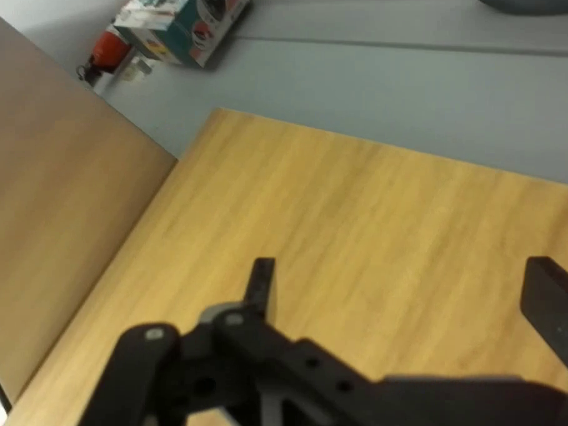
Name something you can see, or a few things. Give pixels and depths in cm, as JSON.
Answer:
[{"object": "blurred teal-and-white cardboard box", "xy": [183, 27], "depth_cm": 115.9}]

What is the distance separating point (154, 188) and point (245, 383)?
0.370 m

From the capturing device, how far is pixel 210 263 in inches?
14.11

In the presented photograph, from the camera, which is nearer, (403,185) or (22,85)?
(403,185)

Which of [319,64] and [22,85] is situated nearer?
[22,85]

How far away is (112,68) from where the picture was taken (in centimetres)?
160.1

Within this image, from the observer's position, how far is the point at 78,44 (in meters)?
1.590

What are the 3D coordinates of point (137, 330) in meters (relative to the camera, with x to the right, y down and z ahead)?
(-0.034, 0.028, 0.109)

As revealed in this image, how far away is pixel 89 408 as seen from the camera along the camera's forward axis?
8.8 centimetres

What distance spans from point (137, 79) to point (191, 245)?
1.250 metres

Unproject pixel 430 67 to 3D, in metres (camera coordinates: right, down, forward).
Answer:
(0.269, -0.268, 0.829)

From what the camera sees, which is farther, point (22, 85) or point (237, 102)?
point (237, 102)

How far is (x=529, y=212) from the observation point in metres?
0.236

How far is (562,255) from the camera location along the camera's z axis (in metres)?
0.217

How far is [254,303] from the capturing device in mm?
126

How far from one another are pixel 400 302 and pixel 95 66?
159.4 centimetres

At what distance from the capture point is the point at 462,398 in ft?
0.290

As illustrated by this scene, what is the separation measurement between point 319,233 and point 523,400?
22.5cm
